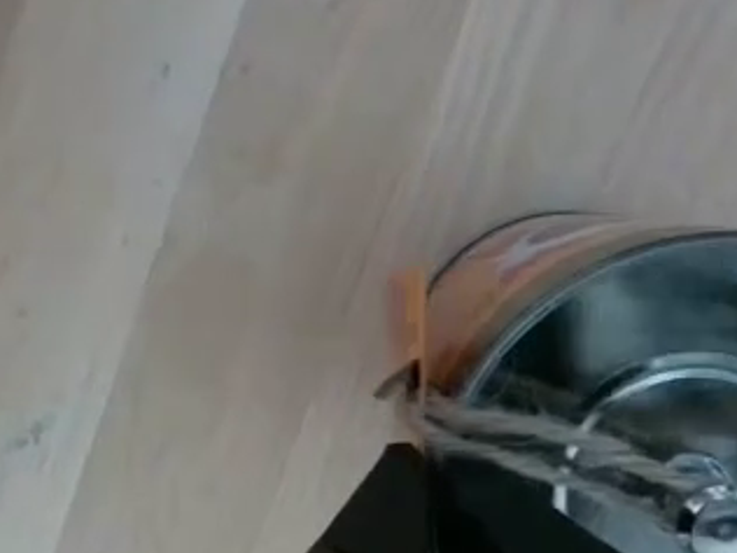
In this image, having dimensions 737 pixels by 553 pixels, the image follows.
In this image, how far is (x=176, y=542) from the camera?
17.9 centimetres

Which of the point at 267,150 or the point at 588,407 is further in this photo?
the point at 267,150

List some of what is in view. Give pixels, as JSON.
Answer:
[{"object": "twine", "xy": [537, 430]}]

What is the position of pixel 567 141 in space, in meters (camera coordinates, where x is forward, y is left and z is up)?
(0.167, -0.043, 0.029)

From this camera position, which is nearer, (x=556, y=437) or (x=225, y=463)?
(x=556, y=437)

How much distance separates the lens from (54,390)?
17.2 centimetres

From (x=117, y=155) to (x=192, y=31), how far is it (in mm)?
31

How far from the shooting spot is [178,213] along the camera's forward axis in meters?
0.167

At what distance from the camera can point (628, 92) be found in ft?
0.545

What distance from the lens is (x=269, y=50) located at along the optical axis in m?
0.163

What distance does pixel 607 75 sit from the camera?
0.543 ft

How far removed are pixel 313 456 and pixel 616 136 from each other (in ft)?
0.325

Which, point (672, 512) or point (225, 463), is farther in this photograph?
point (225, 463)

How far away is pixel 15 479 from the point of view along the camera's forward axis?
17.5 cm

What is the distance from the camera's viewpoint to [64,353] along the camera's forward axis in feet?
0.561

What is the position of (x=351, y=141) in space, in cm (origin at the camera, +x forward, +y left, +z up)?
(16.6, 0.4, 2.9)

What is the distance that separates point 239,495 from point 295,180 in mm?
75

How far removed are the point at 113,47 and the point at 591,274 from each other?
4.30 inches
